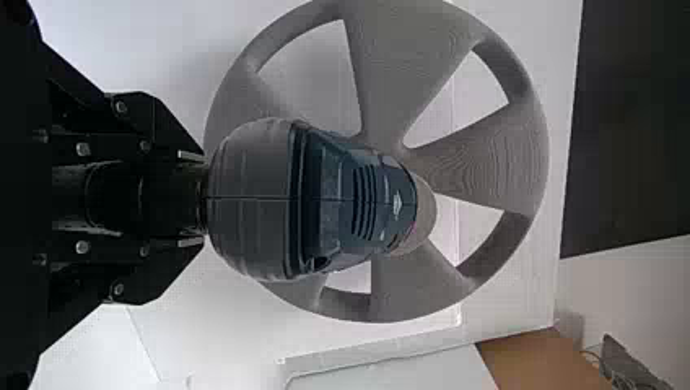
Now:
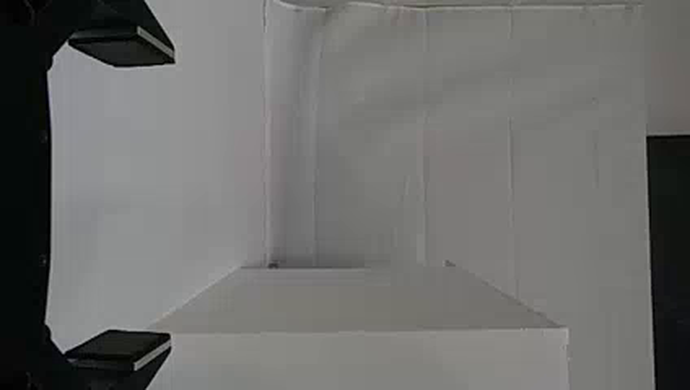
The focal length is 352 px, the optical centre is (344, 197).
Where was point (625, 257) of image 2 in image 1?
out of view
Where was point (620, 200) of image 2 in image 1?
out of view
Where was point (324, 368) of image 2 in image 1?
out of view
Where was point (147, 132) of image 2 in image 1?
out of view
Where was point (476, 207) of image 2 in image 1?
out of view
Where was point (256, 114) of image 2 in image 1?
out of view
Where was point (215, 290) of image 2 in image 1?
out of view
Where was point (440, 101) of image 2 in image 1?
out of view
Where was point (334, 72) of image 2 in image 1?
out of view
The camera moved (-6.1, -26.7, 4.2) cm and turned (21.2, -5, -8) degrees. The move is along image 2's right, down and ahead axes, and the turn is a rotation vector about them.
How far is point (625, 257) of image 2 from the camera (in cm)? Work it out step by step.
Match in image 1: out of view, so can't triangulate
Depth ≈ 91.9 cm
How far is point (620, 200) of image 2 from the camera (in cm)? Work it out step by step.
Match in image 1: out of view, so can't triangulate
Depth ≈ 92.2 cm
